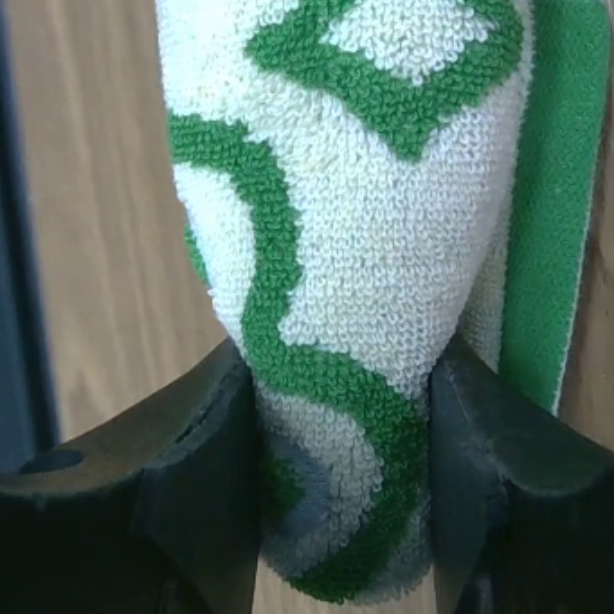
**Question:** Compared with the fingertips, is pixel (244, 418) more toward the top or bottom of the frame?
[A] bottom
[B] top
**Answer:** [A]

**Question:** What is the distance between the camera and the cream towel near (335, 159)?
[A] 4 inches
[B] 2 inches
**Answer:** [A]

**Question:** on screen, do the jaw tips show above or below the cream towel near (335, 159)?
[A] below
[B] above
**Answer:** [A]

